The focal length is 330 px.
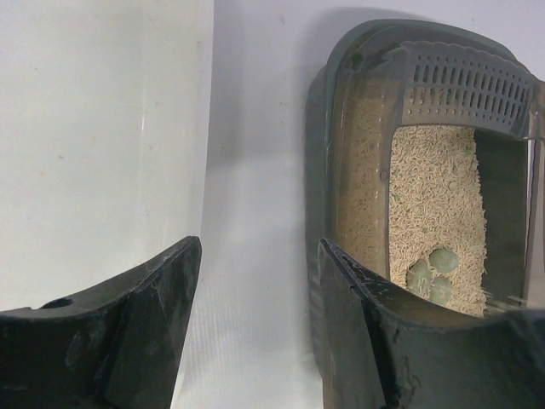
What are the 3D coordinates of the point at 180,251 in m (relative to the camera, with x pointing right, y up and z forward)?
(-0.033, -0.017, 0.123)

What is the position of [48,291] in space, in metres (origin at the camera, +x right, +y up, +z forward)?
(-0.151, -0.057, 0.223)

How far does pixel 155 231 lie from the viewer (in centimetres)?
25.0

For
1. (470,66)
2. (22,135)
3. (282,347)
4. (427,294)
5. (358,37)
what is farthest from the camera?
(427,294)

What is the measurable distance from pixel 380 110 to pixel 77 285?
243mm

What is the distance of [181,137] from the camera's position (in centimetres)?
25.2

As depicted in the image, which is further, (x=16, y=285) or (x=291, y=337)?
(x=291, y=337)

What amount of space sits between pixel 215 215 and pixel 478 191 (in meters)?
0.301

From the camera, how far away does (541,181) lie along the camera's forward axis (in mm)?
331

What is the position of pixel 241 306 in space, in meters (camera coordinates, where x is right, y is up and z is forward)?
(-0.026, -0.085, 0.285)

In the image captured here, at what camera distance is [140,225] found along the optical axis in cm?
24.5

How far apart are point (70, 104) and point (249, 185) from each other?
0.459ft

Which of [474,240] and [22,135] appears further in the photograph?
[474,240]

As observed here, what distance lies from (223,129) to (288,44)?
96mm

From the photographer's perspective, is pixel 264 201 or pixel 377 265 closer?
pixel 377 265

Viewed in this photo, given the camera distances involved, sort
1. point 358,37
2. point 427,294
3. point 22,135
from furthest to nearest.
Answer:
point 427,294
point 358,37
point 22,135

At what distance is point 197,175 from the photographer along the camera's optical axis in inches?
10.24

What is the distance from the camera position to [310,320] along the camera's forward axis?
0.316m

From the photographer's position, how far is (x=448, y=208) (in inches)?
13.85

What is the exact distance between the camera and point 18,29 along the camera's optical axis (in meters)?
0.206

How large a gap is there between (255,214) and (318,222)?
0.055m

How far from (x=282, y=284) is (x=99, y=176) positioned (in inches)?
6.79

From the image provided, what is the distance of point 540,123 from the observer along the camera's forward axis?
1.034 ft
